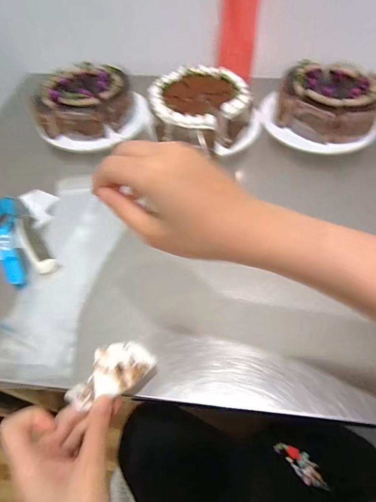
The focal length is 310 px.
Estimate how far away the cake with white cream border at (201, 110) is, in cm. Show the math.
Edge pixels: (149, 108), (253, 108)
Actual size ~ 18.8 cm
Size in the image = 253 - 149 = 104 px
Distance = focal length * actual size / size in the image = 310 * 18.8 / 104 = 56.0 cm
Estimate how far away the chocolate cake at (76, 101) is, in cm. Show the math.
Edge pixels: (31, 101), (133, 101)
Actual size ~ 19.2 cm
Size in the image = 133 - 31 = 102 px
Distance = focal length * actual size / size in the image = 310 * 19.2 / 102 = 58.4 cm
